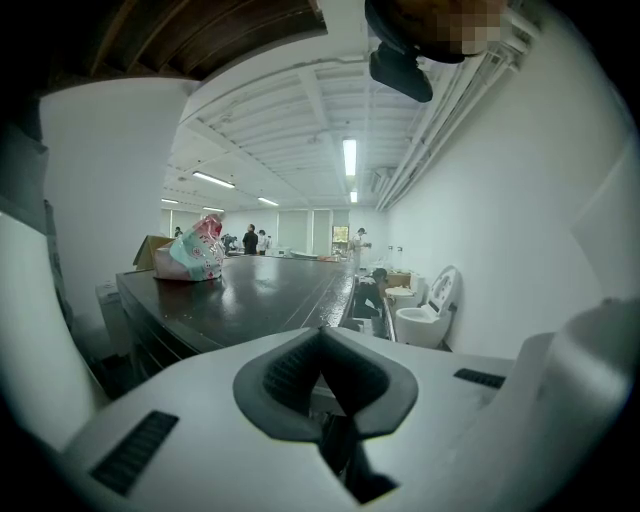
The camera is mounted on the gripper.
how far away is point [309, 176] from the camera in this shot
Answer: ~381.0 cm
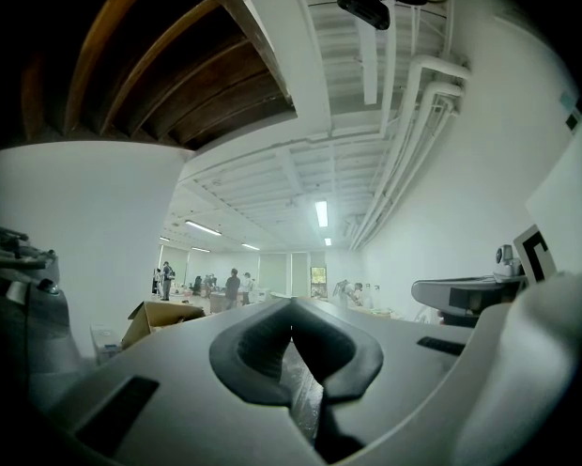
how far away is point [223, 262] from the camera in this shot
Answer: ~487.6 cm
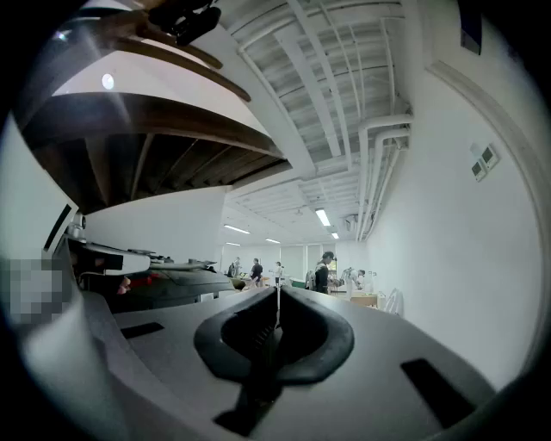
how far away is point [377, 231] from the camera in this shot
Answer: ~311.2 cm
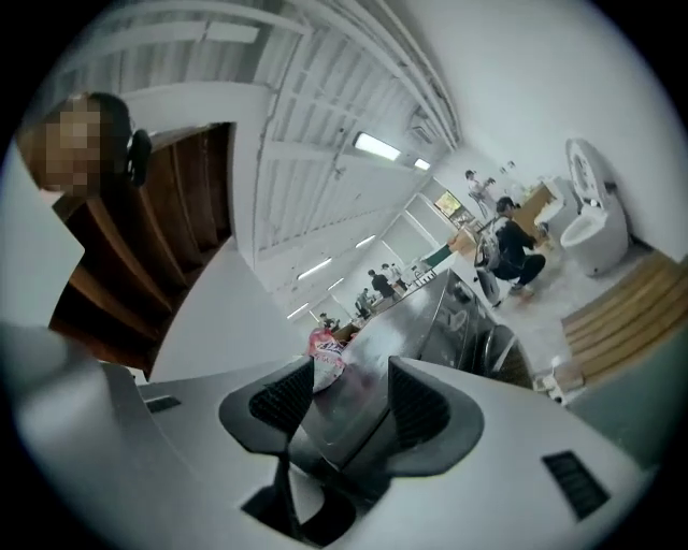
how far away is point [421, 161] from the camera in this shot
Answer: ~334.4 cm
